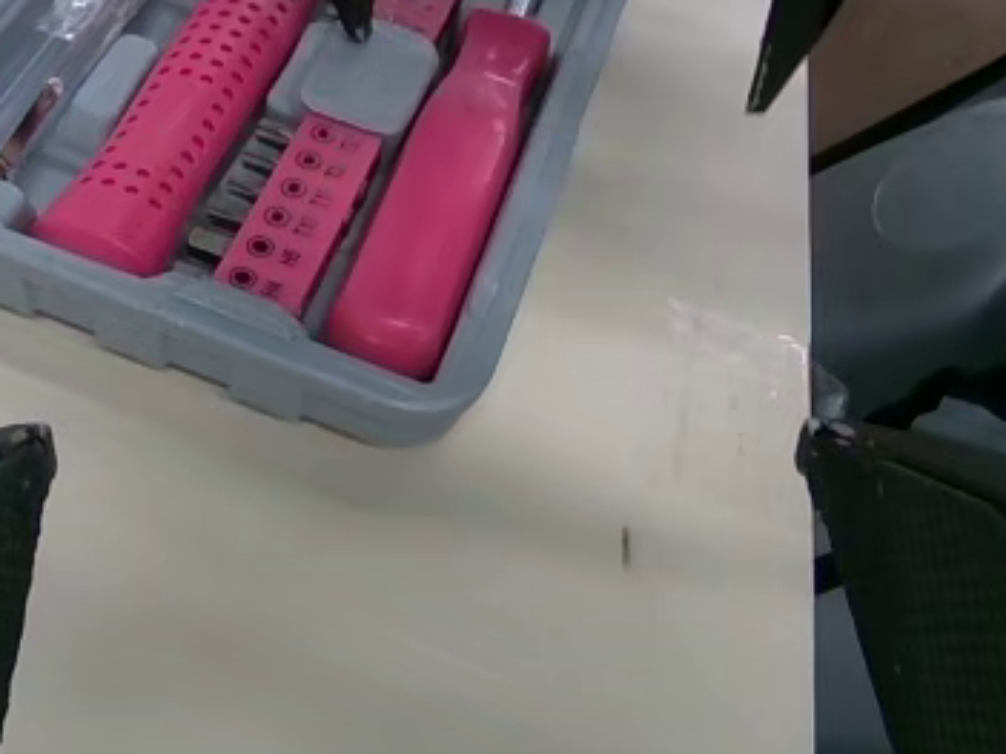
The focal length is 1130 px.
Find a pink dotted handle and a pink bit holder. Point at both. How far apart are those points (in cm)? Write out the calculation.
Pink dotted handle: pixel (179, 107), depth ≈ 20.1 cm
Pink bit holder: pixel (290, 190), depth ≈ 19.5 cm
Offset across the image ≈ 2.6 cm
Depth offset = 20.1 − 19.5 = 0.6 cm
Distance = √(offset across the image² + depth offset²) = √(2.6² + 0.6²) = 2.7 cm
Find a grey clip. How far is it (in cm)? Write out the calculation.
Position in the image: (362, 78)
Edge pixels: (317, 54), (421, 96)
Apparent size = √((421 − 317)² + (96 − 54)²) = 112 px
Real size ≈ 2.2 cm
Depth = focal length × real size / apparent size = 1130 × 2.2 / 112 = 22.2 cm
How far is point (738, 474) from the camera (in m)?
0.186
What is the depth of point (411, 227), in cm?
19.0
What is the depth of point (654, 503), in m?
0.180
